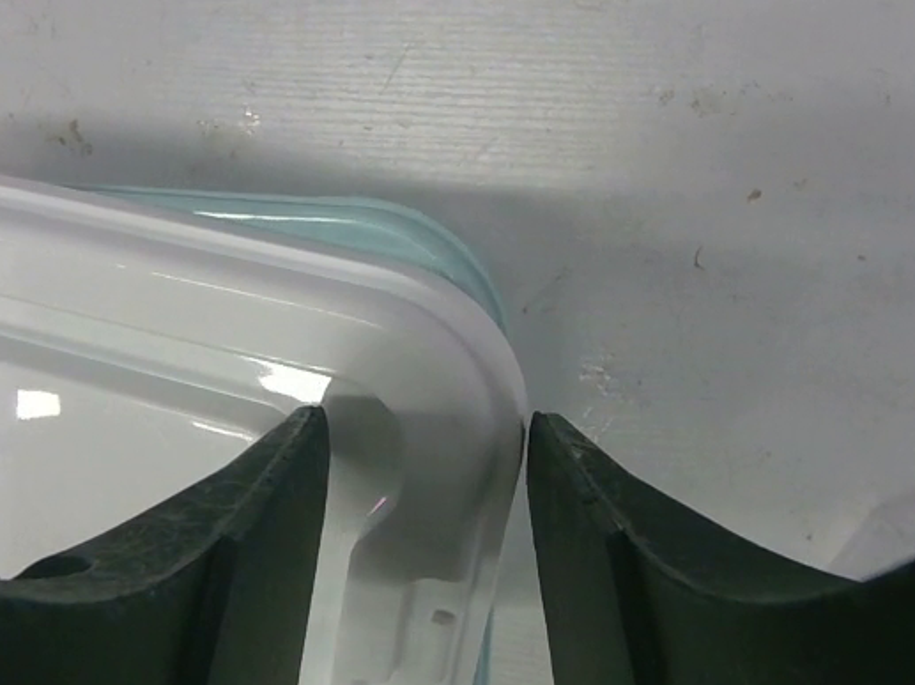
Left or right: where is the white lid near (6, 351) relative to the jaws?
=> left
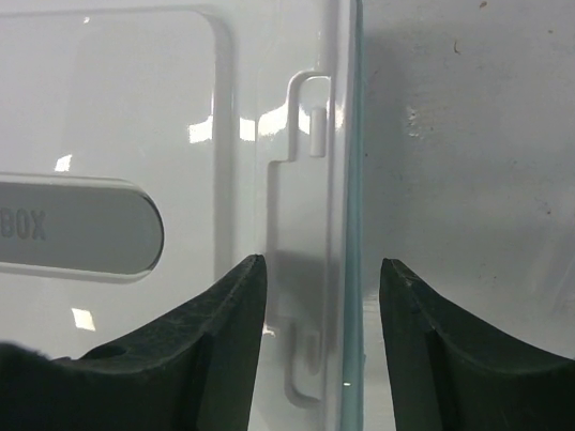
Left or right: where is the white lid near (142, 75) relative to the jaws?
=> left
